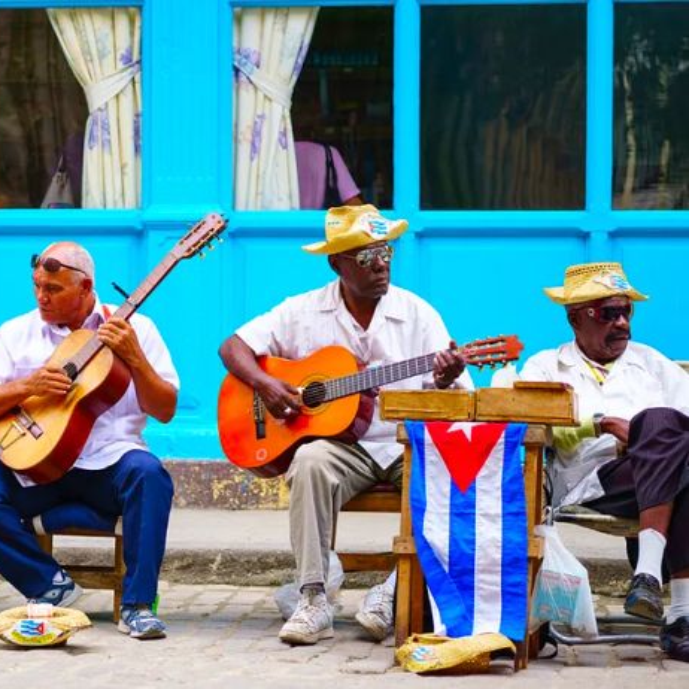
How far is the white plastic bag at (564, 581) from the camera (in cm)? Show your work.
Edges: (551, 524), (539, 624)
Physical size ≈ 34.0 cm
Size in the image = √((551 − 539)² + (624 − 524)²) = 101 px
Focal length ≈ 3480 px
Distance from the camera = focal length × physical size ÷ size in the image = 3480 × 34.0 ÷ 101 = 1171.5 cm
